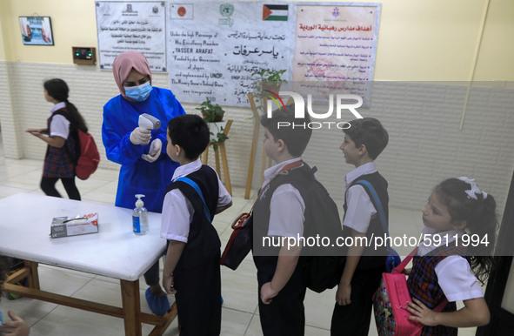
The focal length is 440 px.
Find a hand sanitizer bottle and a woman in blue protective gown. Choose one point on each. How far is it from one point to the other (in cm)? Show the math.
Hand sanitizer bottle: at (140, 217), depth ≈ 222.1 cm
Woman in blue protective gown: at (141, 145), depth ≈ 239.6 cm
Offset across the image ≈ 37.1 cm
Depth offset = 239.6 - 222.1 = 17.5 cm
Total distance = √(offset across the image² + depth offset²) = √(37.1² + 17.5²) = 41.0 cm
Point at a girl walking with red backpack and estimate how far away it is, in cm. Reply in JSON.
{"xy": [60, 140], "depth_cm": 320.6}
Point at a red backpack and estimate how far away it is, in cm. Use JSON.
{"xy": [83, 150], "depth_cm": 334.2}
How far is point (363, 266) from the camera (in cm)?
192.3
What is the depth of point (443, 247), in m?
1.68
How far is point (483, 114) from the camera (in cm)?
152.0
